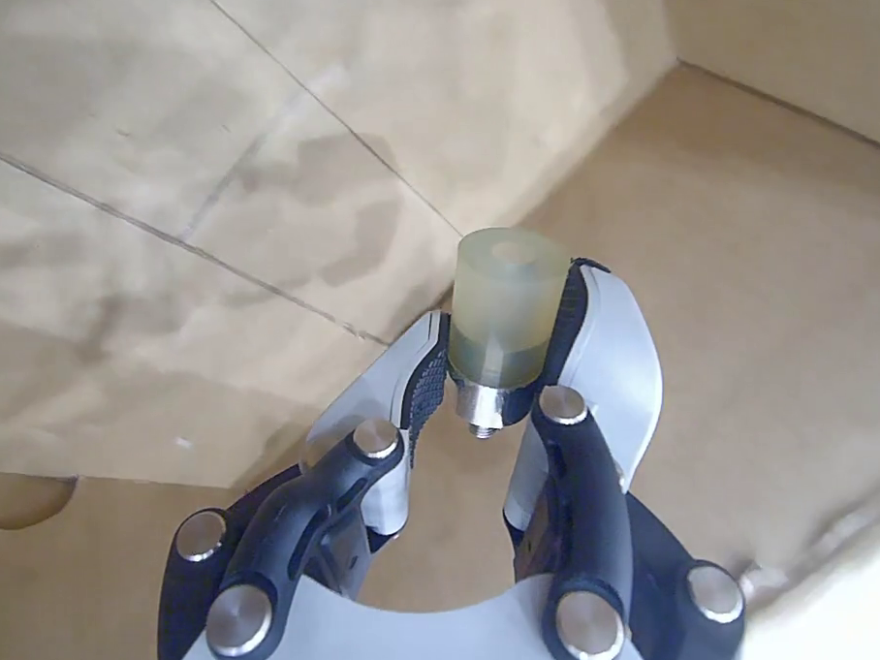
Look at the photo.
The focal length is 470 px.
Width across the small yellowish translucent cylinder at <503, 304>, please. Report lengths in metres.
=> 0.023 metres
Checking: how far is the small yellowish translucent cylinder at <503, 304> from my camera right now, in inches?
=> 3.9 inches
